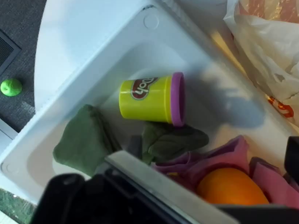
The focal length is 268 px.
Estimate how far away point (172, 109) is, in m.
0.227
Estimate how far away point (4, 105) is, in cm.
124.2
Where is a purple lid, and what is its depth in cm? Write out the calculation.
Location: (178, 99)
Edge pixels: (177, 72), (177, 126)
Size in the image = 126 − 72 = 54 px
Real size ≈ 4.9 cm
Distance = focal length × real size ÷ size in the image = 268 × 4.9 ÷ 54 = 24.3 cm
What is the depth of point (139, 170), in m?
0.107
